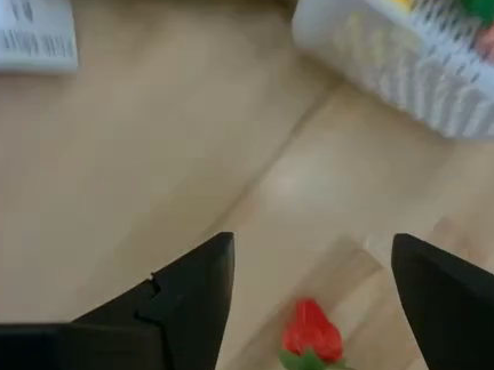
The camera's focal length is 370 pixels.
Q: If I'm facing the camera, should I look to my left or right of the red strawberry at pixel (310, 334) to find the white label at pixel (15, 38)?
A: right
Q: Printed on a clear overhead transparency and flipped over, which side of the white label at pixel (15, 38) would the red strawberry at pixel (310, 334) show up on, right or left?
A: left
